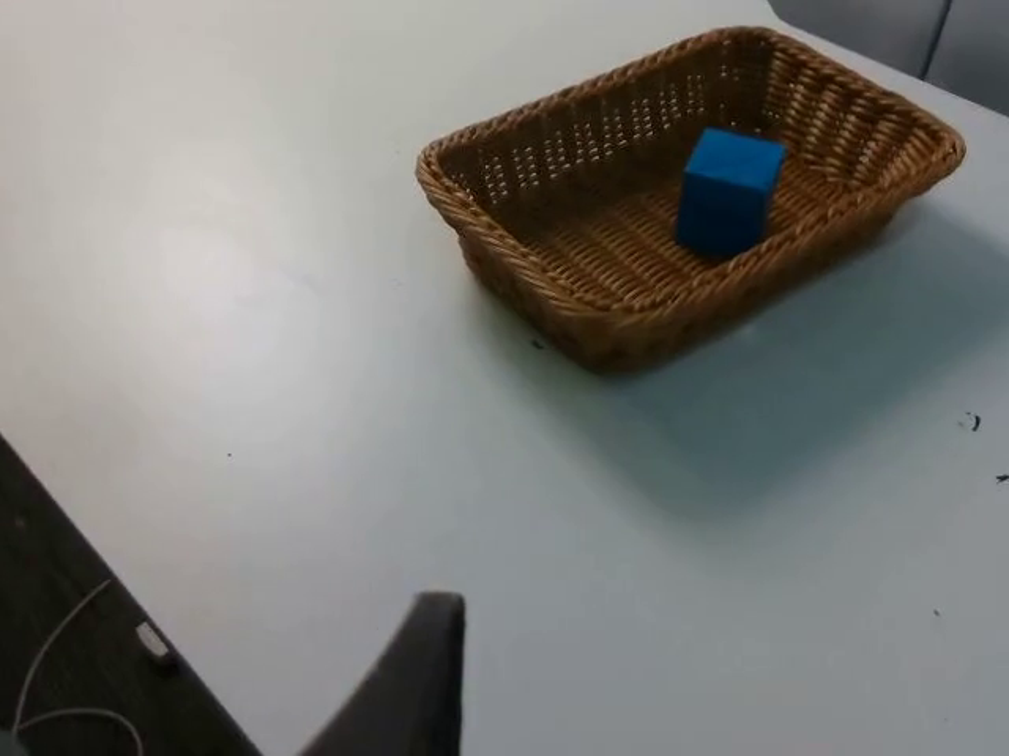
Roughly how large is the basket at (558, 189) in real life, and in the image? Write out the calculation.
Real size ≈ 27.2 cm
Edge pixels: (484, 283), (876, 87)
Apparent size = √((876 − 484)² + (283 − 87)²) = 438 px
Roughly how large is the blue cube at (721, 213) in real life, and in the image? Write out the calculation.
Real size ≈ 6.8 cm
Edge pixels: (711, 255), (741, 136)
Apparent size = √((741 − 711)² + (255 − 136)²) = 123 px
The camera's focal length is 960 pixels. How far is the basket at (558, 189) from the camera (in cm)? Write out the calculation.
Distance = focal length × real size / apparent size = 960 × 27.2 / 438 = 59.6 cm
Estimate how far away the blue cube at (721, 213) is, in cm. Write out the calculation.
Distance = focal length × real size / apparent size = 960 × 6.8 / 123 = 53.1 cm
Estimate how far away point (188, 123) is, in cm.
67.2
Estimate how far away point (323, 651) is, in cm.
40.3
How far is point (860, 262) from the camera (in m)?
0.585
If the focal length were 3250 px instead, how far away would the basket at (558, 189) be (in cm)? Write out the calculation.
Distance = focal length × real size / apparent size = 3250 × 27.2 / 438 = 201.8 cm
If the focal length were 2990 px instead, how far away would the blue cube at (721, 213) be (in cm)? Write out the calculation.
Distance = focal length × real size / apparent size = 2990 × 6.8 / 123 = 165.3 cm
